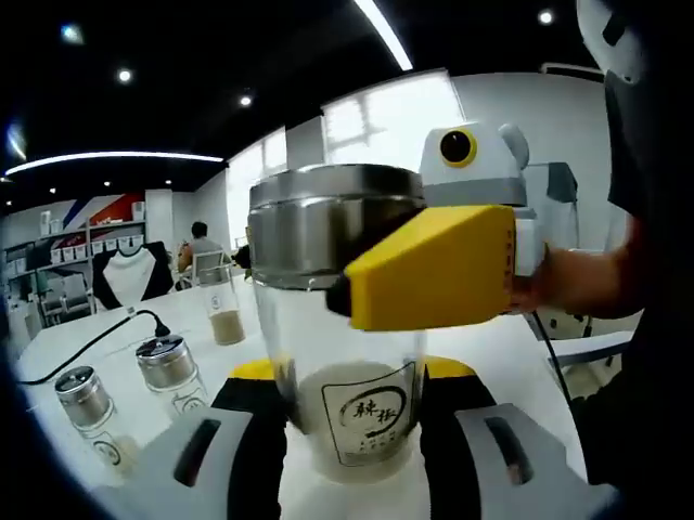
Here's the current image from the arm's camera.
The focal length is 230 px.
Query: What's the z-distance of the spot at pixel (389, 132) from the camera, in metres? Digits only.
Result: 2.495
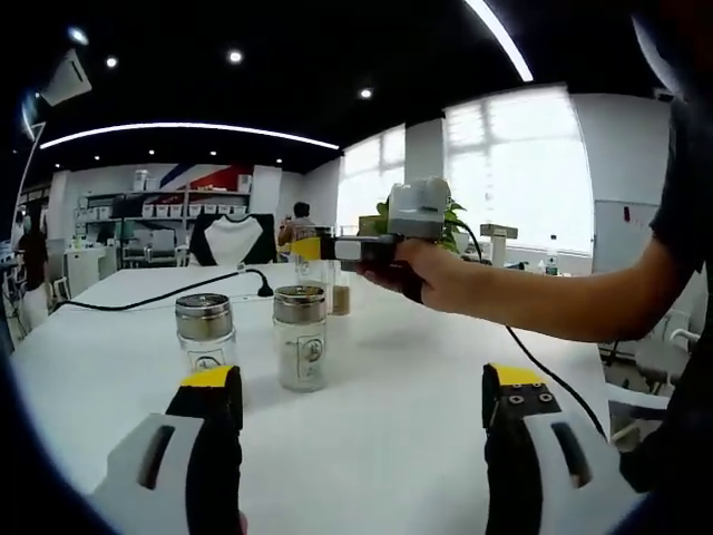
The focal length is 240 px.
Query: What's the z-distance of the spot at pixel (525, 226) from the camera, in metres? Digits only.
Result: 1.820
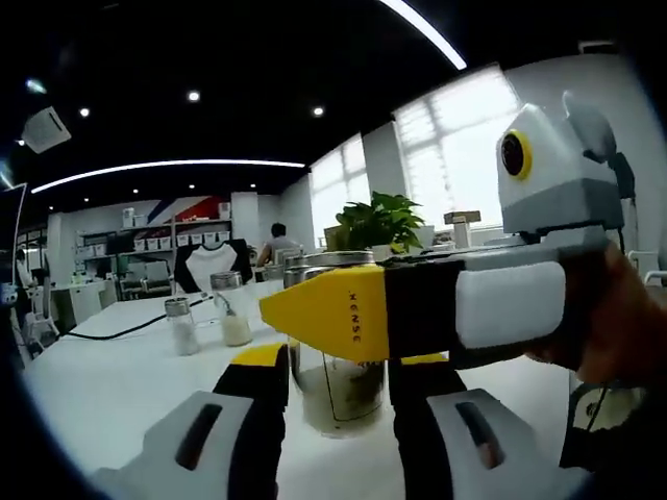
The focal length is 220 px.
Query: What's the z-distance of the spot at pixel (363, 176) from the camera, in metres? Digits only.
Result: 3.216
